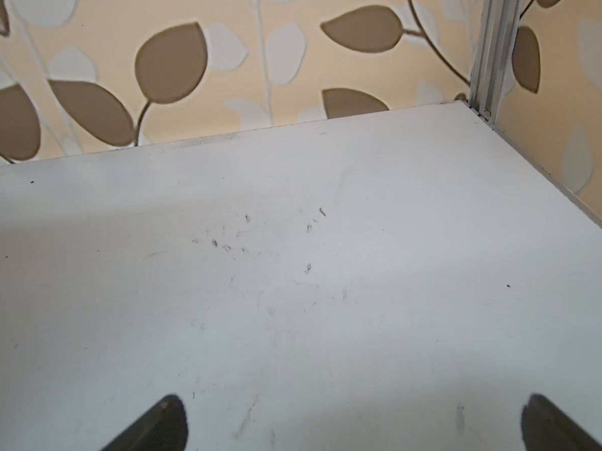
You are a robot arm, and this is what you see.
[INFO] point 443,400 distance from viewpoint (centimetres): 18.1
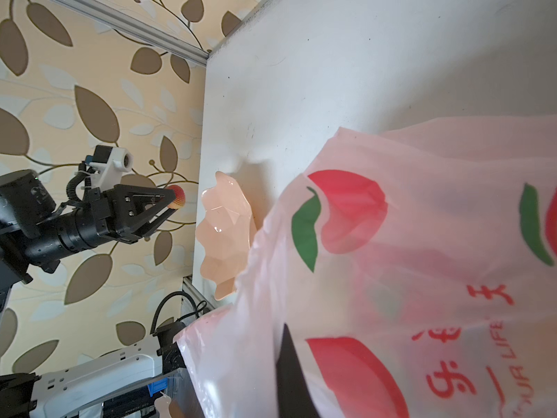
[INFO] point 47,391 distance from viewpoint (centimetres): 38.7
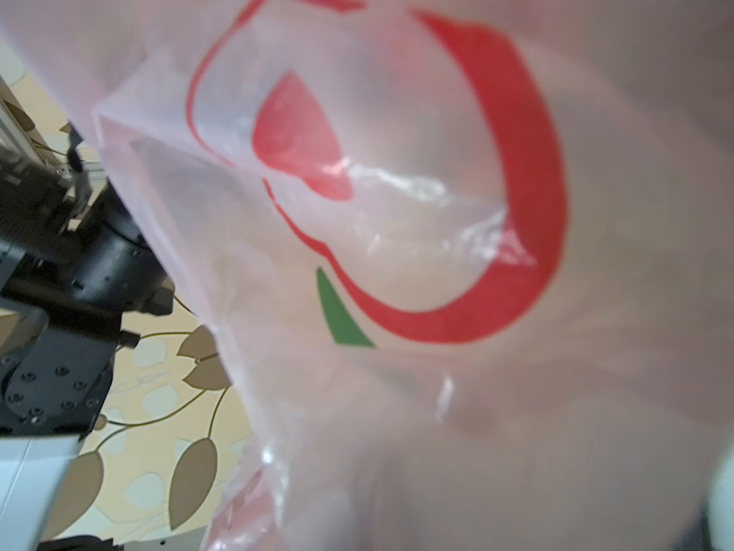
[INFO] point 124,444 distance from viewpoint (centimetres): 64.8
